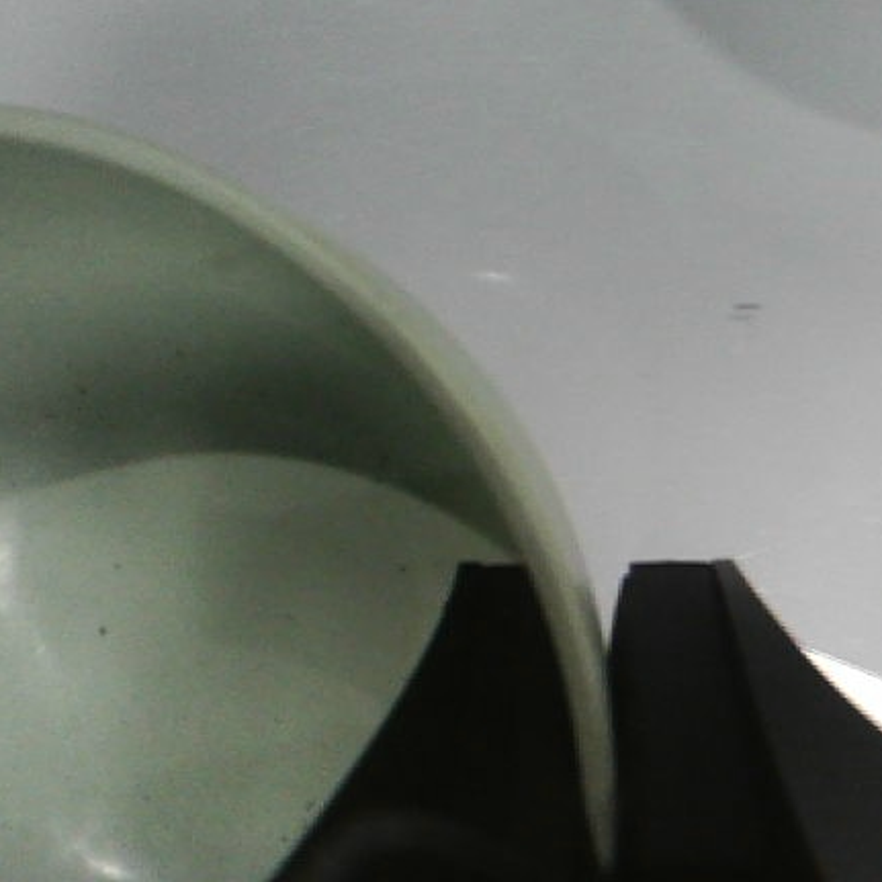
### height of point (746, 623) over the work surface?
12.5cm

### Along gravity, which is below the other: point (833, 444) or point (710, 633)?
Point (833, 444)

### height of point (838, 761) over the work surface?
14.6cm

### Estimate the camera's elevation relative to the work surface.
22.6cm

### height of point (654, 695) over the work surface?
13.4cm

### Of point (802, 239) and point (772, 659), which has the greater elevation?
Point (772, 659)

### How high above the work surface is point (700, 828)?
14.9cm

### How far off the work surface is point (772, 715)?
14.1cm

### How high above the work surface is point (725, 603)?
12.1cm

